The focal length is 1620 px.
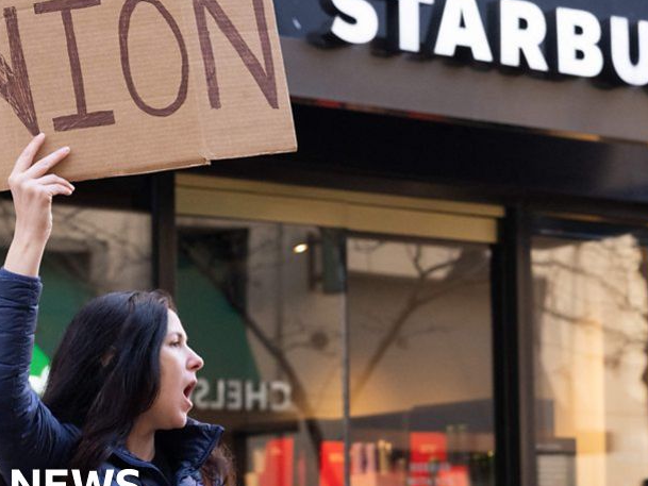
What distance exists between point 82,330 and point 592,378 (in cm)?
727

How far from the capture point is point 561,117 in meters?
8.10

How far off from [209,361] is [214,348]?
8 cm

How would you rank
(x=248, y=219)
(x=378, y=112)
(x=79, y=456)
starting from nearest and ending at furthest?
(x=79, y=456), (x=378, y=112), (x=248, y=219)

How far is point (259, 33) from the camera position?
3.89 m

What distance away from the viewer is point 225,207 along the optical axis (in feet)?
30.2

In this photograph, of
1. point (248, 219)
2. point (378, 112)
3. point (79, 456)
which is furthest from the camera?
point (248, 219)

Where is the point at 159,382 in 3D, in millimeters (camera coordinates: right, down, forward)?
(-378, 320, 3726)

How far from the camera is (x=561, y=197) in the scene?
405 inches

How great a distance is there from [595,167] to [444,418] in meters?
1.82

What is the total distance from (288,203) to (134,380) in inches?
227

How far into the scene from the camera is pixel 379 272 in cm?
988

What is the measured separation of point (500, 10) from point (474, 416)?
3.13m

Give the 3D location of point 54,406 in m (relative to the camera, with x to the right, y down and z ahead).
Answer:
(-0.62, 0.38, 3.75)

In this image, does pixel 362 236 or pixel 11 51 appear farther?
pixel 362 236

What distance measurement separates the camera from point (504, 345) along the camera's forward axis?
1024 centimetres

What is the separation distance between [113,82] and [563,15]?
4701 millimetres

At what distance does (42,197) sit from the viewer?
353cm

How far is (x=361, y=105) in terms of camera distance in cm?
744

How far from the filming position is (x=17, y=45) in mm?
3811

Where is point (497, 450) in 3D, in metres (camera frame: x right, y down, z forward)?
(1.09, 1.31, 10.18)

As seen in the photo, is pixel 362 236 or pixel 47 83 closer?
pixel 47 83

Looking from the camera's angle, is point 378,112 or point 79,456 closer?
point 79,456
